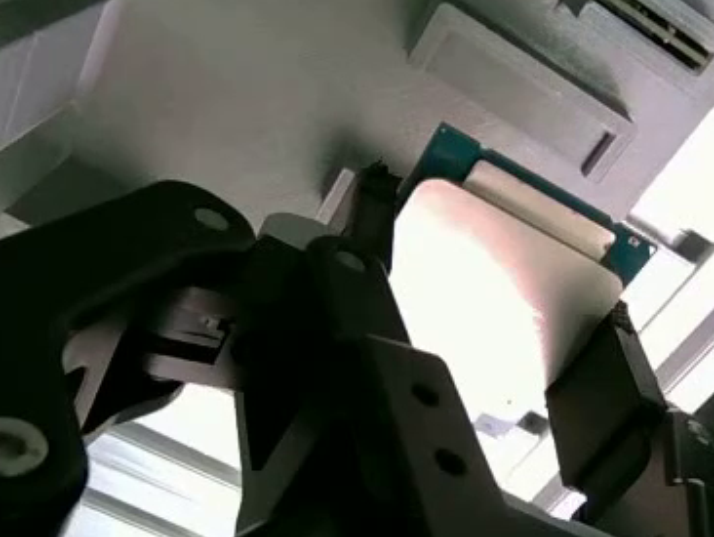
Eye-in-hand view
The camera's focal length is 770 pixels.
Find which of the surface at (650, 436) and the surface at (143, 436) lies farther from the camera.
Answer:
surface at (143, 436)
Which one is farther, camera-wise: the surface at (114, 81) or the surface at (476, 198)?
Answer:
surface at (114, 81)
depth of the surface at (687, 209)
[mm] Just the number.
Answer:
214
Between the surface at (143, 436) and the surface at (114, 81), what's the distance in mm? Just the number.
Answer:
128
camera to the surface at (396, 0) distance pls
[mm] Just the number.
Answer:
191
